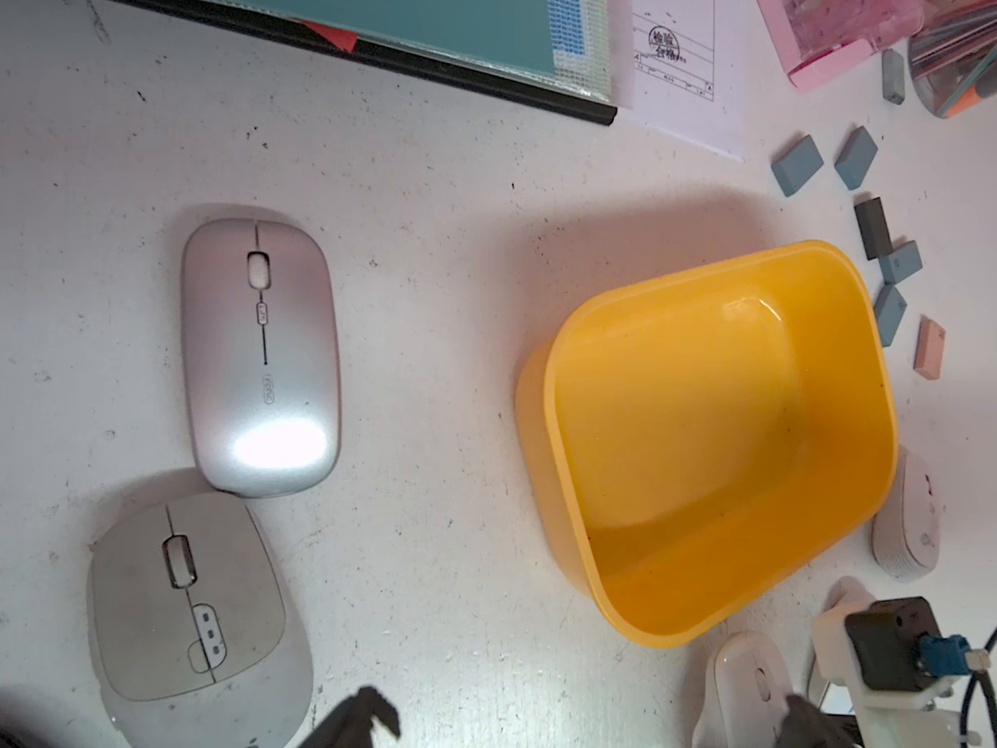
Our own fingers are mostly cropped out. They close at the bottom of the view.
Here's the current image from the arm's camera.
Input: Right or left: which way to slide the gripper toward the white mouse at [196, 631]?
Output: left
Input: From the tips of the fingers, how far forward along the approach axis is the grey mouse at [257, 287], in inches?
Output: 6.6
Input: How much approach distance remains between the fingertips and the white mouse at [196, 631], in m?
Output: 0.087
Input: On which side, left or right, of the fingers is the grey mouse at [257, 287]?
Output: left
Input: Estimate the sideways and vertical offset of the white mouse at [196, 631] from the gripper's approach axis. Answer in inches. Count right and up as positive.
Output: -5.4, -2.7
